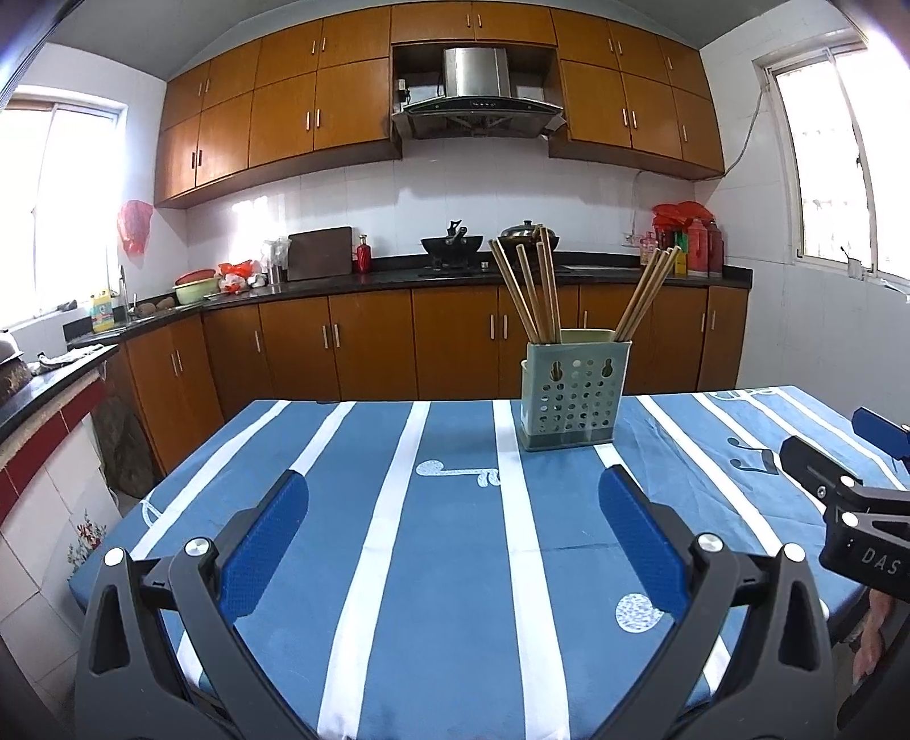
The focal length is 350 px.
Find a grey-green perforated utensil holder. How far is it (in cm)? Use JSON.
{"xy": [573, 381], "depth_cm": 40.8}
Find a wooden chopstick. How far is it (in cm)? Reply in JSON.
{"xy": [494, 242], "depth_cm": 34.9}
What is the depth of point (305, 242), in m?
1.890
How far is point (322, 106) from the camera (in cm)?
135.9
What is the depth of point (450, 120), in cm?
151.0
